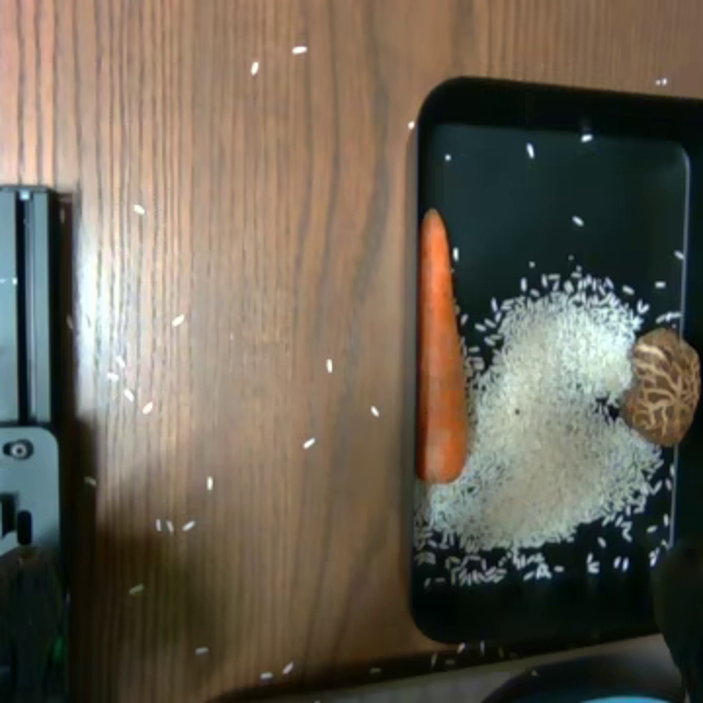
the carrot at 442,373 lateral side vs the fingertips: right
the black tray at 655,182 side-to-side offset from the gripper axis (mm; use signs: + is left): -166
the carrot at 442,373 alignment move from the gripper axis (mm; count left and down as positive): [-41, 74]
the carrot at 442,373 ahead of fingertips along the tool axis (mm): 204
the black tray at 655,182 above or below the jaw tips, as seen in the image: above
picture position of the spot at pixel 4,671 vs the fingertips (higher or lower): lower
